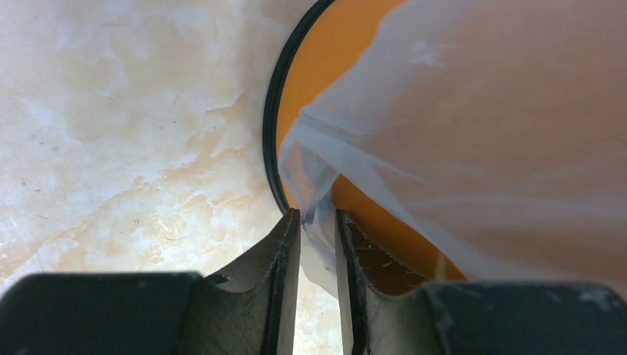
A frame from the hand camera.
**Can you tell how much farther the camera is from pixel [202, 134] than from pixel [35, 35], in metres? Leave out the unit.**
0.047

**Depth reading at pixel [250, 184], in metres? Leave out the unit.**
0.226

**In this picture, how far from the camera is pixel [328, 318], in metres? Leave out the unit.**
0.295

